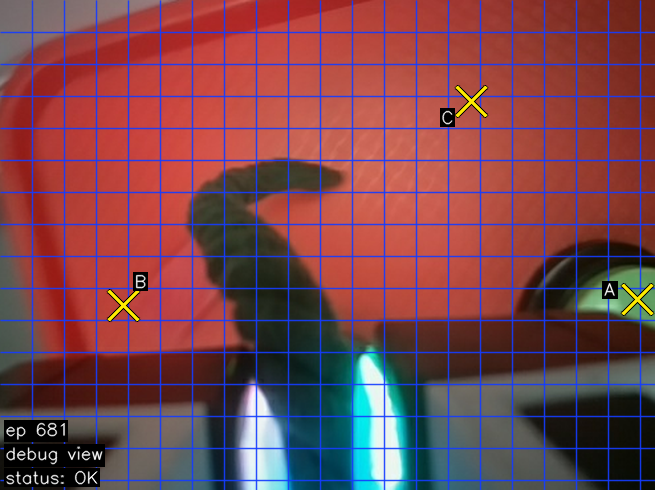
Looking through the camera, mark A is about 19.8 cm away.
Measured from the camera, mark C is 22.3 cm away.
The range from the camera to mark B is 24.1 cm.
